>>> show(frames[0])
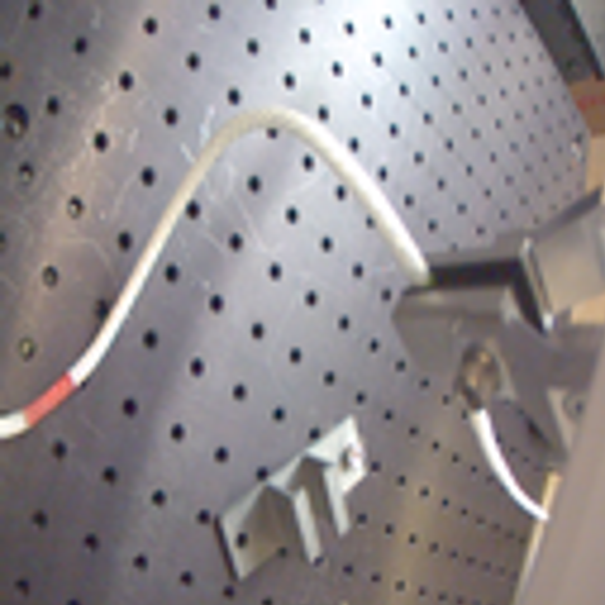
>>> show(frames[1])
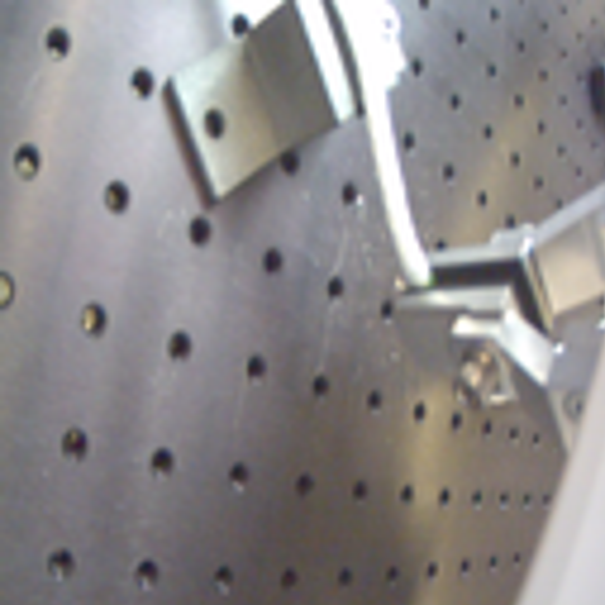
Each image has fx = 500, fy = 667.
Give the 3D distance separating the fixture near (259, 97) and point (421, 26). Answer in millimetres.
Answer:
89 millimetres
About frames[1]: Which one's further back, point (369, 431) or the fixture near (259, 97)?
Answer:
point (369, 431)
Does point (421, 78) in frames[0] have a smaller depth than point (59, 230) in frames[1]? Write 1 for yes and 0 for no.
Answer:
0
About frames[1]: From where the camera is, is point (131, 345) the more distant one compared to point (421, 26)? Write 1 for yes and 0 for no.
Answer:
0
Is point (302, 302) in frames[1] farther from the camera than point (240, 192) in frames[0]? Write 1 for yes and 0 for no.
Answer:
0
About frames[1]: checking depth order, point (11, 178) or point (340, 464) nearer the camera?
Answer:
point (11, 178)
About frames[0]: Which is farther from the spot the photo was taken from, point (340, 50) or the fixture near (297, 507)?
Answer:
point (340, 50)
